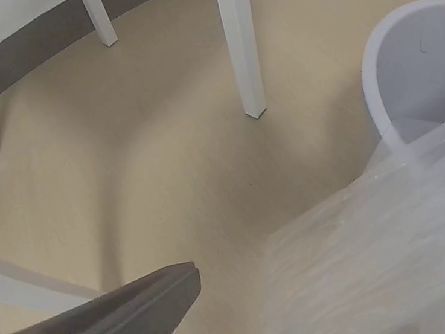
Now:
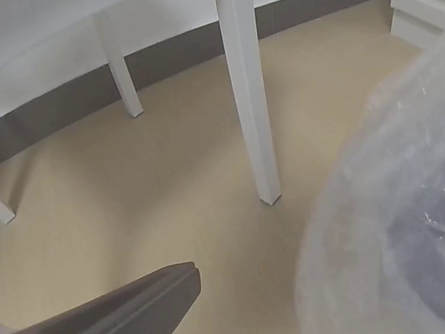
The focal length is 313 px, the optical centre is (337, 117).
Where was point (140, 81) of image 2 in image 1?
[113, 10]
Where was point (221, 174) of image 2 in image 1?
[204, 93]
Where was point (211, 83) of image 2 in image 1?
[185, 6]
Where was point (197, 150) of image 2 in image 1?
[178, 71]
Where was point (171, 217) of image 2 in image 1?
[156, 139]
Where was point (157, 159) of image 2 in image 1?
[137, 85]
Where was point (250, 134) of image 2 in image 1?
[234, 42]
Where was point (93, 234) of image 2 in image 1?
[79, 166]
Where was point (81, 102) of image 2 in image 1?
[54, 37]
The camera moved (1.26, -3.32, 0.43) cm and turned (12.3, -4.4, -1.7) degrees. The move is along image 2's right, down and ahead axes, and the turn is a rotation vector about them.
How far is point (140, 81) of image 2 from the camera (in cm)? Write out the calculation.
Match in image 1: (113, 10)
Lens distortion: too large to triangulate
Depth ≈ 64.3 cm
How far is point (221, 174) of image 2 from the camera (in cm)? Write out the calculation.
Match in image 1: (204, 93)
Lens distortion: too large to triangulate
Depth ≈ 50.0 cm
